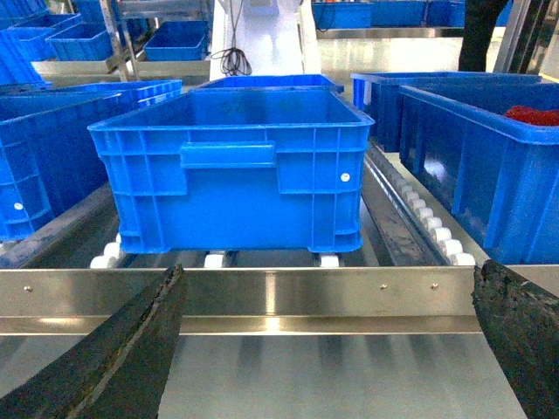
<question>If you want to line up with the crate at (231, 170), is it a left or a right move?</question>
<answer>Left.</answer>
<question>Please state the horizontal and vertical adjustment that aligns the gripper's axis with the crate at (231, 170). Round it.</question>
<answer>7 centimetres to the left, then 8 centimetres down.</answer>
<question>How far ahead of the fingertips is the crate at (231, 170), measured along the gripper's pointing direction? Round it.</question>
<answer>29 centimetres.</answer>
